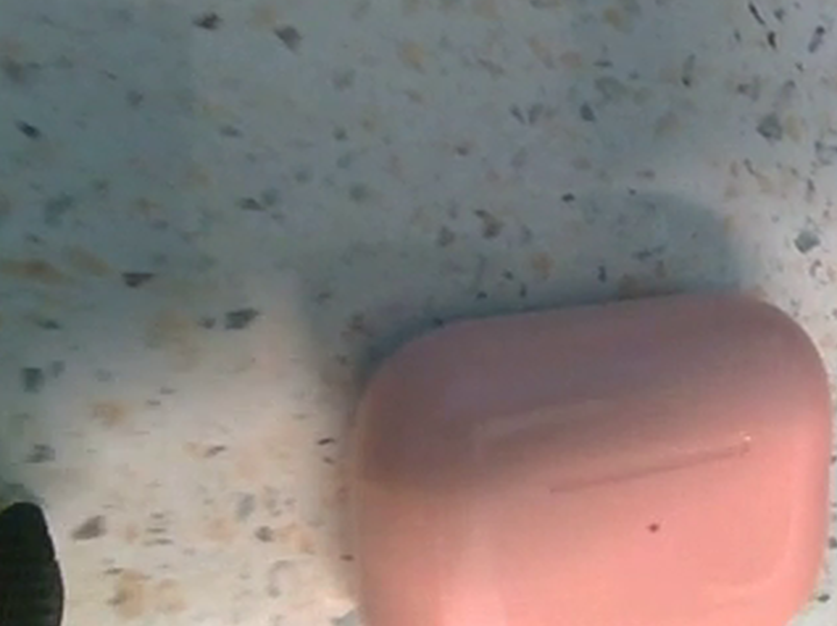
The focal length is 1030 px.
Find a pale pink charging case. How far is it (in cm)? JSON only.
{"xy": [590, 493], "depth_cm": 10.8}
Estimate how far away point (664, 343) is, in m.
0.114
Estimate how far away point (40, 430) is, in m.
0.104
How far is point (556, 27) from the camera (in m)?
0.125
